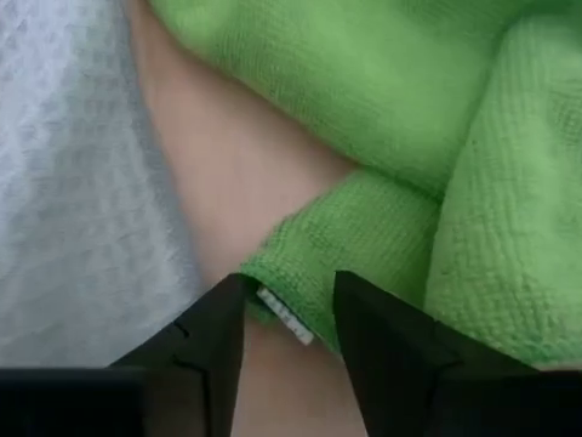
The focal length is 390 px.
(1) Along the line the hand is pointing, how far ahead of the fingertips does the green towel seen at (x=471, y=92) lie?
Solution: 2.7 centimetres.
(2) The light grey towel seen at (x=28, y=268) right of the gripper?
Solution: No.
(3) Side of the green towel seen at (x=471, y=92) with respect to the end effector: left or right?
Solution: Right.
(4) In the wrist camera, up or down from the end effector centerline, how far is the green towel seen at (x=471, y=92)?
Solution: Up by 5.0 centimetres.
